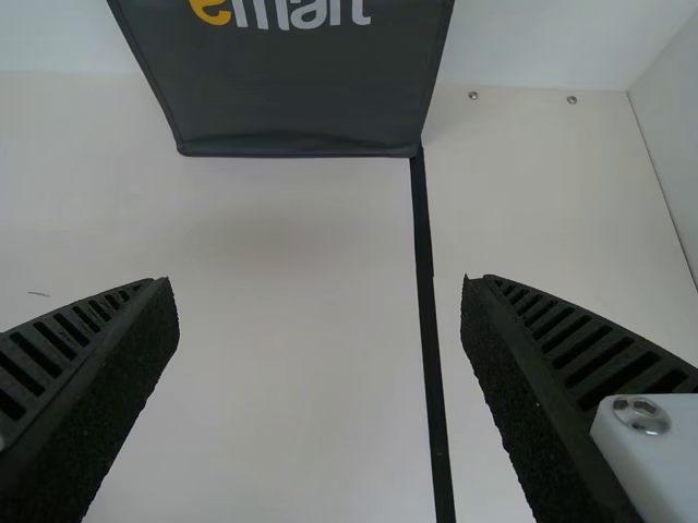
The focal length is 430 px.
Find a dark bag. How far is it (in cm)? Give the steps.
Pixel: (253, 76)
Endpoints: (147, 78), (434, 78)
Apparent span = 434 - 147 = 287 px
Actual span: about 28.9 cm
Distance from the camera = focal length * actual span / apparent span = 430 * 28.9 / 287 = 43.3 cm
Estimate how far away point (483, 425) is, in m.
0.408
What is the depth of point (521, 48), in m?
0.547
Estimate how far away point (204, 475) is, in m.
0.379
